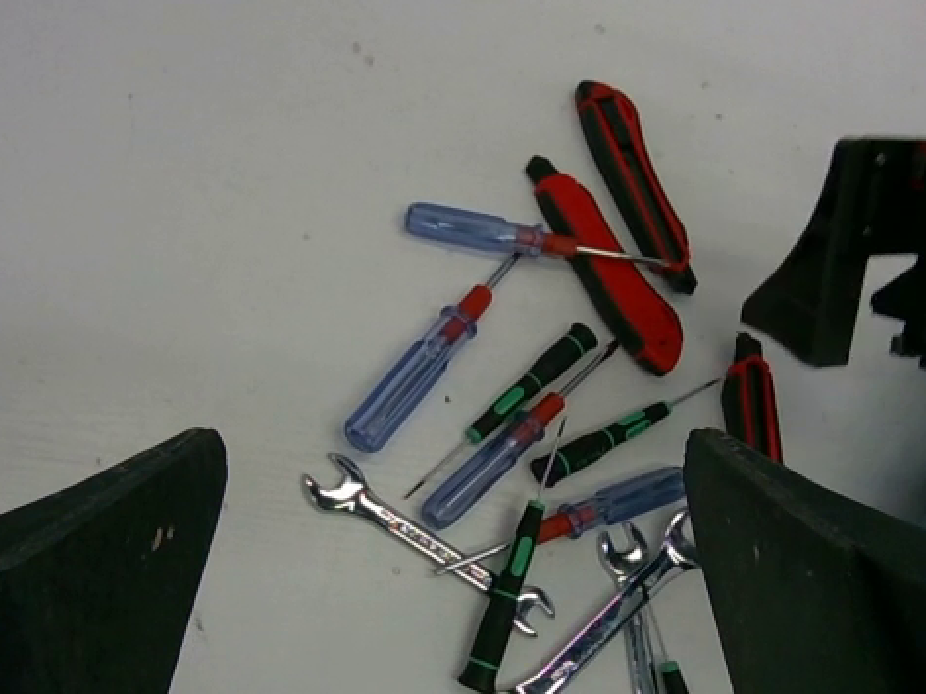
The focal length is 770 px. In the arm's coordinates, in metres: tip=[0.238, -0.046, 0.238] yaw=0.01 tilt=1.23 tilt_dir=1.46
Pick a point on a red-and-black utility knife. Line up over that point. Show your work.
Red-and-black utility knife: pixel (609, 114)
Spot straight below the gripper: (314, 549)
Error right in the image ≈ 0.172 m
Error up in the image ≈ 0.280 m
Image right, in the arm's axes = (cos(yaw), sin(yaw)) = (cos(0.01), sin(0.01)) = (1.000, 0.010)
Image up, in the arm's axes = (-sin(yaw), cos(yaw)) = (-0.010, 1.000)
Move = error right × image right + error up × image up = 0.172 × (1.000, 0.010) + 0.280 × (-0.010, 1.000) = (0.169, 0.282) m
Target = tip + move = (0.238, -0.046) + (0.169, 0.282) = (0.407, 0.236) m
Distance to move = √(0.169² + 0.282²) = 0.329 m
Already lined up (within 0.02 m)? 0.329 ≥ 0.02, so no
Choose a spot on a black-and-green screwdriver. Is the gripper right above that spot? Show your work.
Black-and-green screwdriver: pixel (579, 340)
Spot straight below the gripper: (314, 549)
Error right in the image ≈ 0.143 m
Error up in the image ≈ 0.121 m
Image right, in the arm's axes = (cos(yaw), sin(yaw)) = (cos(0.01), sin(0.01)) = (1.000, 0.010)
Image up, in the arm's axes = (-sin(yaw), cos(yaw)) = (-0.010, 1.000)
Move = error right × image right + error up × image up = 0.143 × (1.000, 0.010) + 0.121 × (-0.010, 1.000) = (0.142, 0.122) m
Target = tip + move = (0.238, -0.046) + (0.142, 0.122) = (0.380, 0.076) m
Distance to move = √(0.142² + 0.122²) = 0.187 m
Lined up (within 0.02 m)? 0.187 ≥ 0.02, so no
